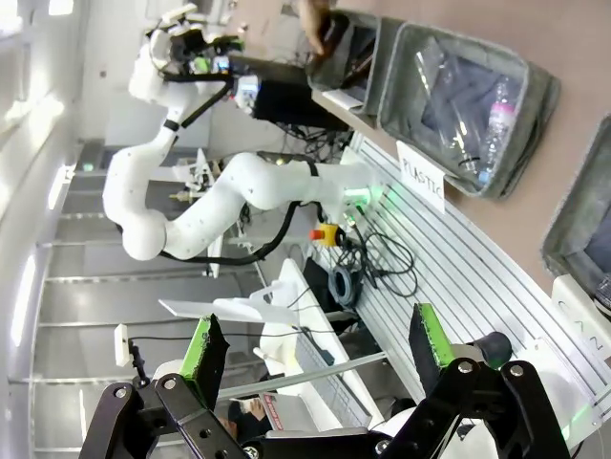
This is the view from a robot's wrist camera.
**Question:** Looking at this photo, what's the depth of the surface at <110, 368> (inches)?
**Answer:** 109.0 in

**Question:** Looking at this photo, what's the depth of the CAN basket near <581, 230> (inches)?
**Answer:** 14.5 in

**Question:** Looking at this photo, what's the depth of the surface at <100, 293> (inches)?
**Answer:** 127.3 in

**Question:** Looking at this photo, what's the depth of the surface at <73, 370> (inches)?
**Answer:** 101.5 in

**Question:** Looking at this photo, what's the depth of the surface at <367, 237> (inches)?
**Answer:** 41.5 in

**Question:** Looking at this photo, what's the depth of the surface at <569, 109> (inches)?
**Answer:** 14.8 in

